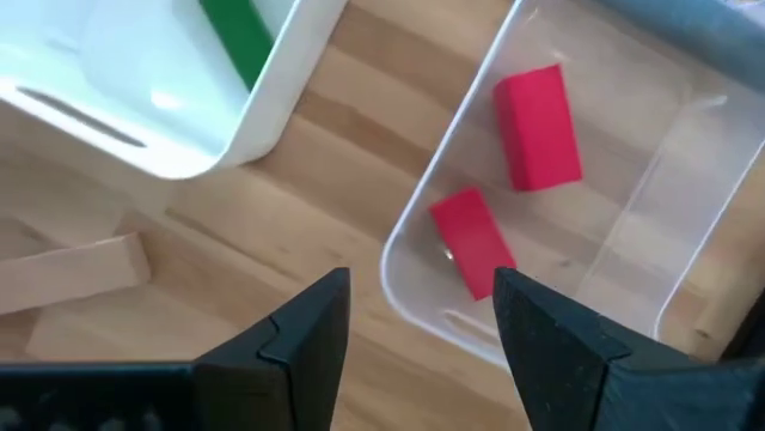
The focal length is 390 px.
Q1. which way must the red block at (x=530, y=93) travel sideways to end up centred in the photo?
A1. left

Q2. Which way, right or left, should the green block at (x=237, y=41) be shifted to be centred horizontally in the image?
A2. right

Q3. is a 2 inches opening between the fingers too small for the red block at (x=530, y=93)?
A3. no

